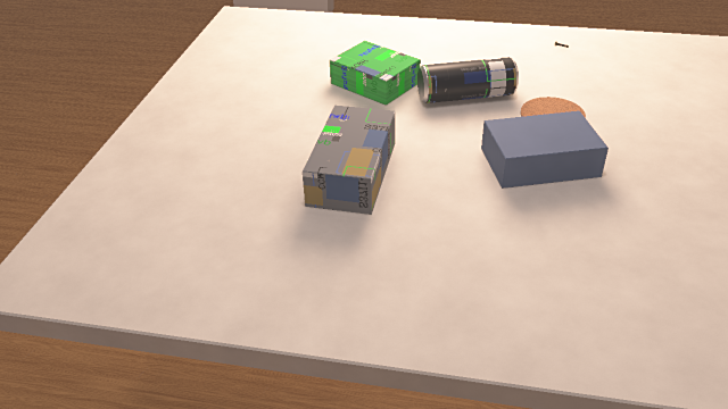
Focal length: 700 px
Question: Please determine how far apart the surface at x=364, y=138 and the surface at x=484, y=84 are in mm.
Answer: 229

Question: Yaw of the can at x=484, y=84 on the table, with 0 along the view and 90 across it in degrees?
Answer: 82

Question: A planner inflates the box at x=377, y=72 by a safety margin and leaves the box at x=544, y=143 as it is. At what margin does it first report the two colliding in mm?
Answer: 163

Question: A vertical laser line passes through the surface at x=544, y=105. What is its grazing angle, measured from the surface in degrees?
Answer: 90

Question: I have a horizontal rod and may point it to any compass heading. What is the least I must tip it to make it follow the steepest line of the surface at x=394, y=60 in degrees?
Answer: 0

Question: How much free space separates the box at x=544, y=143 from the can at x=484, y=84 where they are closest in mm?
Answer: 107

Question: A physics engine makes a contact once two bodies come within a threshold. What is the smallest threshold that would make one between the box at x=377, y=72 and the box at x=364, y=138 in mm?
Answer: 95

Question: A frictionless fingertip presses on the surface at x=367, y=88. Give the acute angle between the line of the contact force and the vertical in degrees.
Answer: 90

